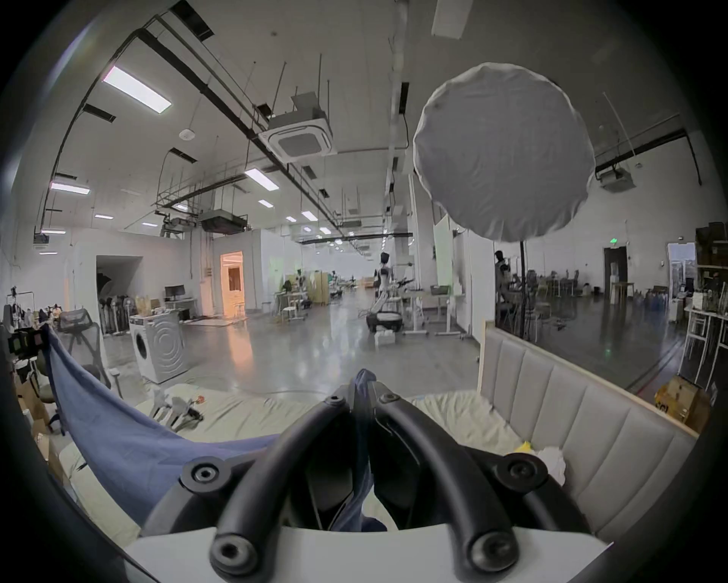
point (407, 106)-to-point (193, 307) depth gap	2.19 m
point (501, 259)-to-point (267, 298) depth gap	2.42 m
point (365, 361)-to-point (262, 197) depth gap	4.10 m
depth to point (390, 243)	7.25 m
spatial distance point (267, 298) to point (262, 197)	3.74 m
